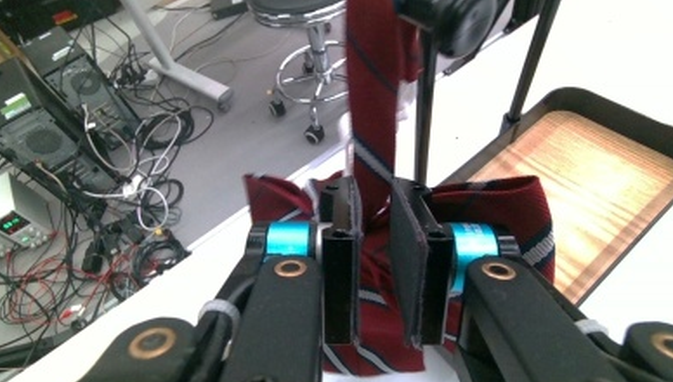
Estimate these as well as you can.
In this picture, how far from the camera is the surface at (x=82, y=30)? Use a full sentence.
Seen from the camera, the surface at (x=82, y=30) lies at a depth of 206.8 cm.

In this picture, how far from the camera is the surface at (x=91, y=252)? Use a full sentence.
Seen from the camera, the surface at (x=91, y=252) lies at a depth of 112.4 cm.

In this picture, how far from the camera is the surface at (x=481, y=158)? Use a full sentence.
Seen from the camera, the surface at (x=481, y=158) lies at a depth of 25.8 cm.

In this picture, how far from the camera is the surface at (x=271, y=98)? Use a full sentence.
Seen from the camera, the surface at (x=271, y=98) lies at a depth of 144.7 cm.

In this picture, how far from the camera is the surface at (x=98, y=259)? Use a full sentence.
Seen from the camera, the surface at (x=98, y=259) lies at a depth of 111.2 cm.

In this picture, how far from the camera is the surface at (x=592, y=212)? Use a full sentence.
Seen from the camera, the surface at (x=592, y=212) lies at a depth of 22.7 cm.

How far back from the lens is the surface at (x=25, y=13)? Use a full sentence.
As far as I can tell, the surface at (x=25, y=13) is 193.5 cm from the camera.

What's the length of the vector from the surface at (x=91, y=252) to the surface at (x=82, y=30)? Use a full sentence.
The distance of the surface at (x=91, y=252) from the surface at (x=82, y=30) is about 157.6 cm.

